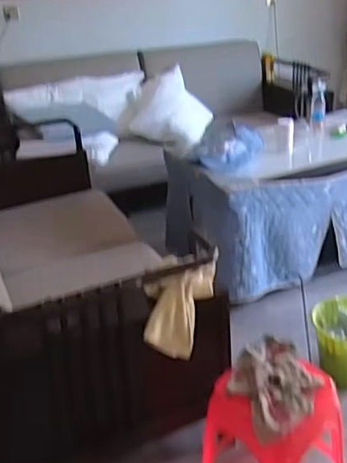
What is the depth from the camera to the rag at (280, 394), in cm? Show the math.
Edge pixels: (241, 351), (302, 420)
Physical size across the line of sight ≈ 24.6 cm
Size in pixels = sqrt((302 - 241)^2 + (420 - 351)^2) = 92 px
Focal length ≈ 550 px
Depth = focal length * physical size / size in pixels = 550 * 24.6 / 92 = 147.1 cm
